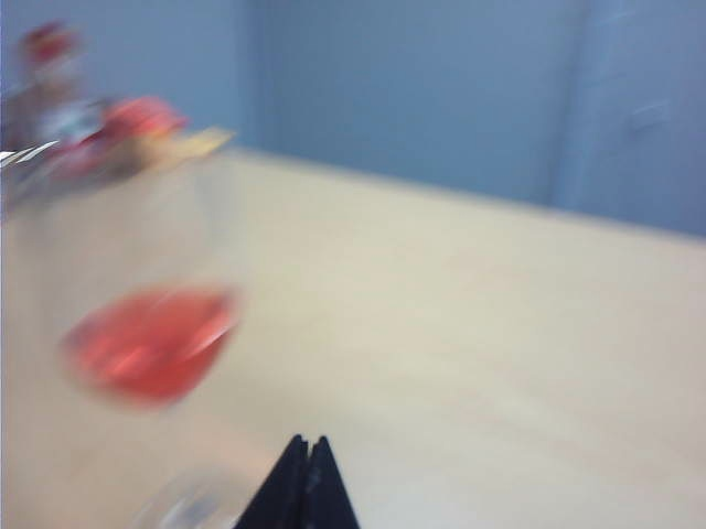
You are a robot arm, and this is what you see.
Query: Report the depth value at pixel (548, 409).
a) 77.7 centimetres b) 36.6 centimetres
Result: b
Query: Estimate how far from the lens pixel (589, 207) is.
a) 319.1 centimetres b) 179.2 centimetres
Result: b
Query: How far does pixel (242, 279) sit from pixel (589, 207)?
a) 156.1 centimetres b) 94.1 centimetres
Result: a
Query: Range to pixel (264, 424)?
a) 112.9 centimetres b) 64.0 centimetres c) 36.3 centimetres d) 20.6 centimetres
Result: c
